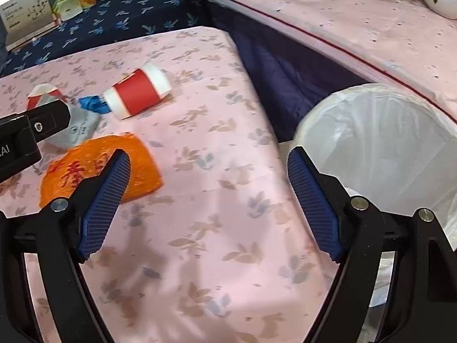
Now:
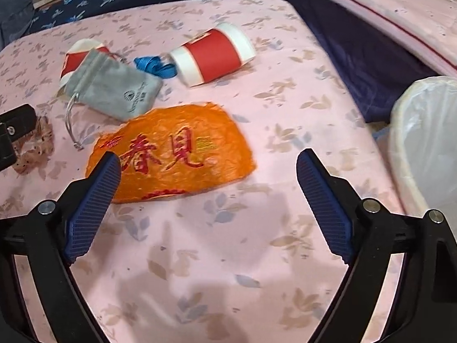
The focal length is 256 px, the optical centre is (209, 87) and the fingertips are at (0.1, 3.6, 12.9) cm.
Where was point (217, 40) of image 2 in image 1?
[139, 79]
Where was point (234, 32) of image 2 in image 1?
[154, 70]
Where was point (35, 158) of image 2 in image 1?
[7, 182]
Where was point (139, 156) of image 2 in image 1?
[74, 176]
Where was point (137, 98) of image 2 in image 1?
[79, 132]
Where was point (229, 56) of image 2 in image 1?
[148, 92]
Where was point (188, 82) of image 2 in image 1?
[118, 116]
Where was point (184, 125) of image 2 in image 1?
[104, 152]
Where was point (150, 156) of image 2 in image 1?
[80, 175]
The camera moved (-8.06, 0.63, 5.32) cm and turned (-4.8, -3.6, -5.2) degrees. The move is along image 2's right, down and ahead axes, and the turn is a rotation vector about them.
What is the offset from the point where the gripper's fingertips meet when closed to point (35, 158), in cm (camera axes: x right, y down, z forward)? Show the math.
In image 1: (7, 182)
Lens distortion: too large to triangulate
Depth by eye: about 21.6 cm
Right of the camera: about -18.3 cm
Down from the camera: about 7.5 cm
Offset = (right, down, depth) - fingertips = (-18.3, 7.5, 21.6) - (0.1, 3.6, 12.9) = (-18.4, 3.9, 8.7) cm
Between the fingers? no
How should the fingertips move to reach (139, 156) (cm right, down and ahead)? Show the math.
In image 1: (74, 176)
Lens distortion: too large to triangulate
Depth by eye: about 19.6 cm
Right of the camera: about -5.6 cm
Down from the camera: about 5.6 cm
Offset = (right, down, depth) - fingertips = (-5.6, 5.6, 19.6) - (0.1, 3.6, 12.9) = (-5.7, 2.0, 6.7) cm
Between the fingers? no
